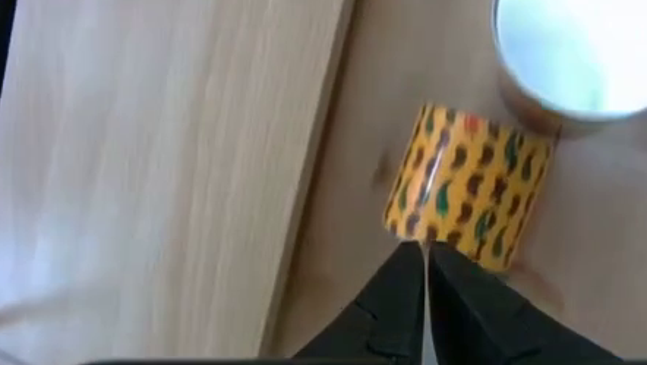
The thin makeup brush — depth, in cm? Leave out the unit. no thin makeup brush visible
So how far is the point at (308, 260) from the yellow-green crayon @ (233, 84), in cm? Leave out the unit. can't see any yellow-green crayon
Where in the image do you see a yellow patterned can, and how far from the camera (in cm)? (473, 186), 18.9 cm
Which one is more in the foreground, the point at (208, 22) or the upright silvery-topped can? upright silvery-topped can
